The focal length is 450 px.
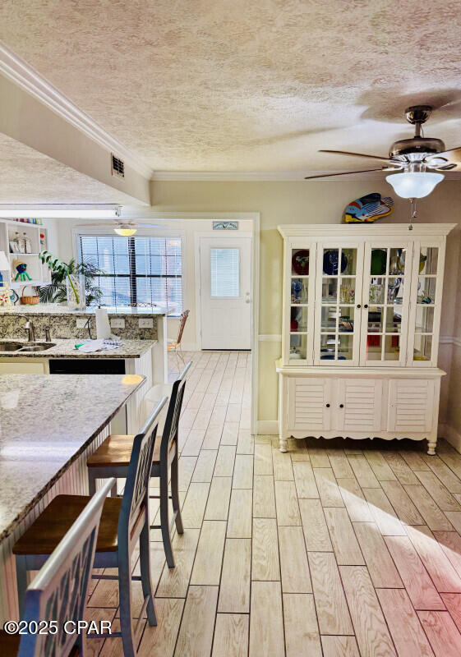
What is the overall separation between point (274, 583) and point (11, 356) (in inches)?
101

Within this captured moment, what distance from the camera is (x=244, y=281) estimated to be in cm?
784

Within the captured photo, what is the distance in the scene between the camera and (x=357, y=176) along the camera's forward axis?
3949 millimetres

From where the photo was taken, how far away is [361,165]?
3.72 meters

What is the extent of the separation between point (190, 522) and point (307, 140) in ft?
8.35

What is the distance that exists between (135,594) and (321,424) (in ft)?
7.05

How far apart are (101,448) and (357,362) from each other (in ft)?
7.95

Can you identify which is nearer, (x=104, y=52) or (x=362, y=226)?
(x=104, y=52)

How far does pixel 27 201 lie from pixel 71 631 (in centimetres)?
375

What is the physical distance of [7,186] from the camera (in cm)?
309

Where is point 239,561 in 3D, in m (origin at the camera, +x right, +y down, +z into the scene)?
(0.05, 1.29, 2.50)

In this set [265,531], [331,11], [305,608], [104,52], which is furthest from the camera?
[265,531]

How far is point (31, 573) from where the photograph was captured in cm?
183

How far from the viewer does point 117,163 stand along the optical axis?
10.2 feet

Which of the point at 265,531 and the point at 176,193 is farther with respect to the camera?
the point at 176,193

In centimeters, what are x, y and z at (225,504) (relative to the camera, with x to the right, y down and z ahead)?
(-3, 120, 308)

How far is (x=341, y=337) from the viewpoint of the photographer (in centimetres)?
398

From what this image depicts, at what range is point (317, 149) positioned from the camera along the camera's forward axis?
3137 mm

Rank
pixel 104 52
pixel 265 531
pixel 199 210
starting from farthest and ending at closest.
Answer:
pixel 199 210 → pixel 265 531 → pixel 104 52

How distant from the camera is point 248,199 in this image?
4062mm

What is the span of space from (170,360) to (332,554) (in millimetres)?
5140

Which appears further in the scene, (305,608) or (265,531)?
(265,531)

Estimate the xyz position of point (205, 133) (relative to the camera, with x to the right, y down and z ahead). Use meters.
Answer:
(-0.15, -1.18, 2.74)
